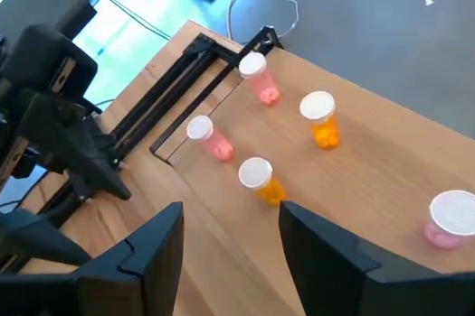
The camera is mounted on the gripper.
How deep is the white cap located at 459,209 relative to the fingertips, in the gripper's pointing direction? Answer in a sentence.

The white cap located at 459,209 is 48 millimetres ahead.

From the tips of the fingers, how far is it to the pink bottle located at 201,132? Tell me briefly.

About 178 millimetres from the pink bottle located at 201,132.

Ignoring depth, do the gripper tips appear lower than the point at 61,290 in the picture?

No.

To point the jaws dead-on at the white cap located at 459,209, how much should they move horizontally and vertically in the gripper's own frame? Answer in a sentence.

In the gripper's frame, pointing the fingers straight at the white cap located at 459,209 calls for a shift of 130 millimetres to the right and 26 millimetres down.

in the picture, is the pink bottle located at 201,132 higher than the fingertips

Yes.

